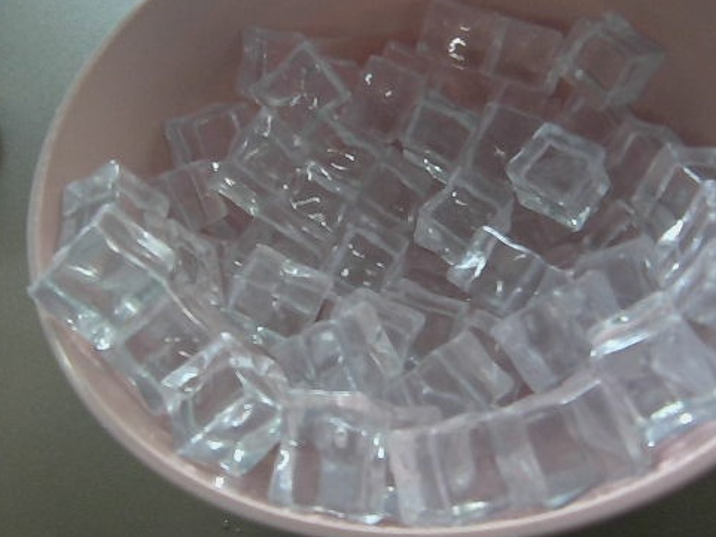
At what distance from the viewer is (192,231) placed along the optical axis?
0.206m

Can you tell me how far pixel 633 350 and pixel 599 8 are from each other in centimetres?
12.5

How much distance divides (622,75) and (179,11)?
0.459 feet

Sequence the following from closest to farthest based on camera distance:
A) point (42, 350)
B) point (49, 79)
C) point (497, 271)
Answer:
1. point (497, 271)
2. point (42, 350)
3. point (49, 79)

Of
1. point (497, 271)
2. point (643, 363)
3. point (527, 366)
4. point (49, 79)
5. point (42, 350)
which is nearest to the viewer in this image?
point (643, 363)

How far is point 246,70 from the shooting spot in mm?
233

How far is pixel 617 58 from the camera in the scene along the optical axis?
0.214m

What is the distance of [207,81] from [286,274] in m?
0.080

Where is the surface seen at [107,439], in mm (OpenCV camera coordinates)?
(-90, 62, 249)

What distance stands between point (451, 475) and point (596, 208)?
98 mm

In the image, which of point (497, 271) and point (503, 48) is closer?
point (497, 271)

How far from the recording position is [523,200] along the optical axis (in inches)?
8.20

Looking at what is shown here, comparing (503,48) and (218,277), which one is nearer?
(218,277)

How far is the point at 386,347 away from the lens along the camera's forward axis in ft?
0.585

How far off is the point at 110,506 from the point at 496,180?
0.552ft

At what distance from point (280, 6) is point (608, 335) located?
15.3 centimetres

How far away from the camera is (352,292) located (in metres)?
0.201

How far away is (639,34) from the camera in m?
0.213

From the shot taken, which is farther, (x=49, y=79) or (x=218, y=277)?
(x=49, y=79)

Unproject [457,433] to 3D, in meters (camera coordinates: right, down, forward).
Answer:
(0.021, 0.035, 0.147)

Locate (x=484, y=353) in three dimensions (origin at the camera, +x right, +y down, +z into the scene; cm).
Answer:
(3.3, 2.2, 18.3)

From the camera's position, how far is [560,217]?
20.5 cm

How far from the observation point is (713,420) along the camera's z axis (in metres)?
0.134
